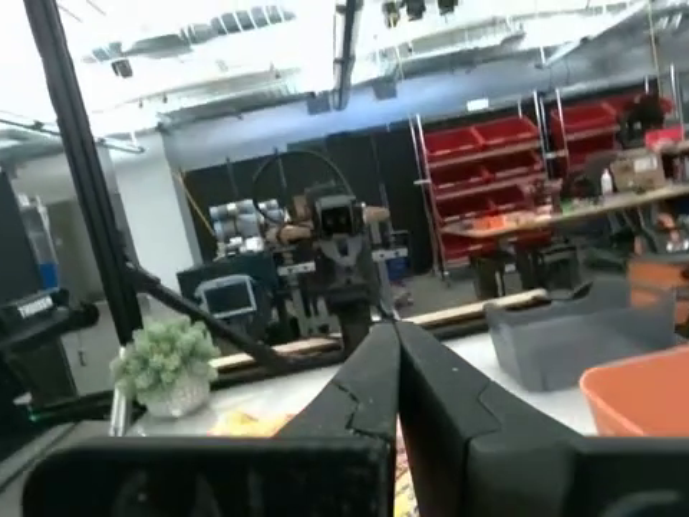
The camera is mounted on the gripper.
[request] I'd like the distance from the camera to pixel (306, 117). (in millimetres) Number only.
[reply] 4551
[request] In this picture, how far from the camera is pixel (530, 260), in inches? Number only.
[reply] 113.9
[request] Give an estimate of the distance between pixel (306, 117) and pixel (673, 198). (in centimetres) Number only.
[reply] 314.2
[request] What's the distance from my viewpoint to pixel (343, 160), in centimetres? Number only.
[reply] 437.9
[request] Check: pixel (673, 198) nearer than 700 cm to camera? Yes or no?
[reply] Yes.
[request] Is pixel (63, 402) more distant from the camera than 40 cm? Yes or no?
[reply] Yes.
